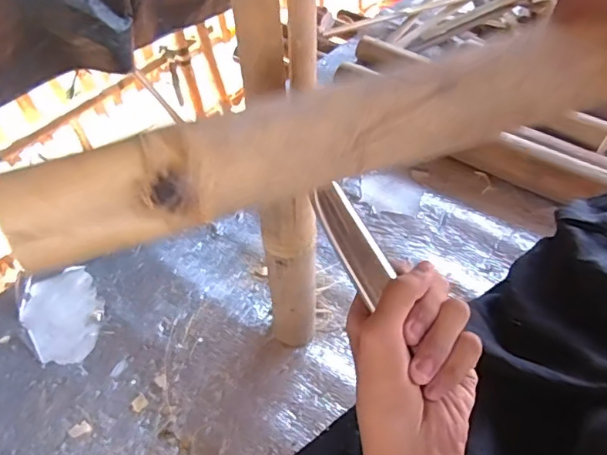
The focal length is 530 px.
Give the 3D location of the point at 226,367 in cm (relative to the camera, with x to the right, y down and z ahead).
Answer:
(-9.8, 17.7, 67.1)

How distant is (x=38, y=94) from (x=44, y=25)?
255 mm

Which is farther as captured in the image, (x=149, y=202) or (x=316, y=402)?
(x=316, y=402)

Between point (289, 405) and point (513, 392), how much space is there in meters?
0.272

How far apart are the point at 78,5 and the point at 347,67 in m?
0.583

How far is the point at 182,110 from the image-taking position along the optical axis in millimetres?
1584

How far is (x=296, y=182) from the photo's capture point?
0.937 ft

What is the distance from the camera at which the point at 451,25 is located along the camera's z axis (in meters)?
1.151

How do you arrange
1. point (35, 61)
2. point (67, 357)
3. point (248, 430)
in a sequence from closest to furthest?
point (248, 430) → point (67, 357) → point (35, 61)

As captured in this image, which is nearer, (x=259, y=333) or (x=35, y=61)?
(x=259, y=333)

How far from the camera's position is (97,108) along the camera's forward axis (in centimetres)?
145.8

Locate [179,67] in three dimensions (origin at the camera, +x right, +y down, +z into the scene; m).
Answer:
(-0.358, -0.460, 1.526)

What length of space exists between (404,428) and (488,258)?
479 millimetres

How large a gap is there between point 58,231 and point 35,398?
494 mm

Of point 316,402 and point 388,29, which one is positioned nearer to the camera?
point 316,402

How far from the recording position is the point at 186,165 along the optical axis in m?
0.262

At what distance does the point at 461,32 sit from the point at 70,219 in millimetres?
1078

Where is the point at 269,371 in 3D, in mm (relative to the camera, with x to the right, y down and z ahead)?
(-43, 179, 663)

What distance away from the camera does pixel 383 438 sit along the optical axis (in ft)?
1.065

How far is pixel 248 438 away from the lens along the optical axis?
609mm

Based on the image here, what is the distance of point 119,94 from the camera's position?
1.436 metres

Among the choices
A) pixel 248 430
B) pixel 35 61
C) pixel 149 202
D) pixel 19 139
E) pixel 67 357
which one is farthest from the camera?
pixel 19 139

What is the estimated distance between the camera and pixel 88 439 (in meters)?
0.616
